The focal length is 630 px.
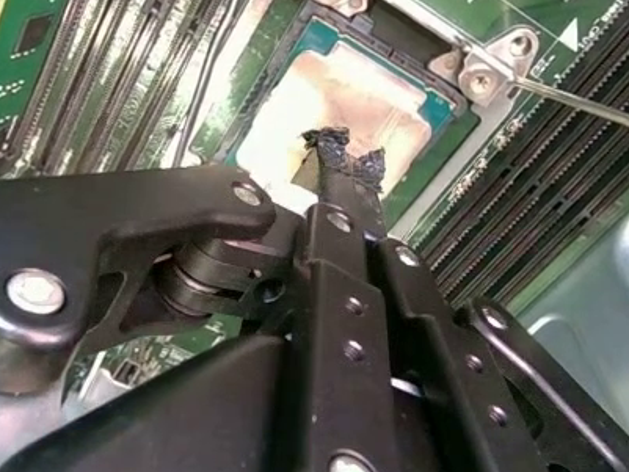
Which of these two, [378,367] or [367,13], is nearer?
[378,367]

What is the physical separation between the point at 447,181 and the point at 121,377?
0.13 metres

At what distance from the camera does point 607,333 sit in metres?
0.18

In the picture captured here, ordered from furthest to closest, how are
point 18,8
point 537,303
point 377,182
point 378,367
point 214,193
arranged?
point 537,303
point 377,182
point 18,8
point 214,193
point 378,367

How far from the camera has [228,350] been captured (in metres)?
0.08

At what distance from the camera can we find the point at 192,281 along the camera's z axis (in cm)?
10.8

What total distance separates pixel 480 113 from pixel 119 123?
100 mm

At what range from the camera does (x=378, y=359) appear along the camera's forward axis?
84mm

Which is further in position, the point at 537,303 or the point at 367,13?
the point at 537,303

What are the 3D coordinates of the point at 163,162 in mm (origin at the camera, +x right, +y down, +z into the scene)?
(-44, -22, 180)

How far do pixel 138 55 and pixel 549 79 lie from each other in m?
0.11

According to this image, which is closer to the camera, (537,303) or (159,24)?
(159,24)

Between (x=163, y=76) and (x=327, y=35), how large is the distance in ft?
0.15

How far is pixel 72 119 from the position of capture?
16.9cm

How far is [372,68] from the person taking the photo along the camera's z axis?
15.9cm

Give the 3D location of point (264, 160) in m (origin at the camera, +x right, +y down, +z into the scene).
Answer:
(-0.014, -0.021, 0.172)

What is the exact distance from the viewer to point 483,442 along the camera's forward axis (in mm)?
79

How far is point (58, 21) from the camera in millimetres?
152

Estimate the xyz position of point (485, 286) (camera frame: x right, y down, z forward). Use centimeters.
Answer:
(5.5, 1.6, 20.5)

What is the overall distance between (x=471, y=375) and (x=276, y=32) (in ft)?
0.34

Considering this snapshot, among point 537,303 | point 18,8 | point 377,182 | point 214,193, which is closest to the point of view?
point 214,193

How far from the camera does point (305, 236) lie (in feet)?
0.38

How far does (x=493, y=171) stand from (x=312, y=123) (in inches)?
2.23
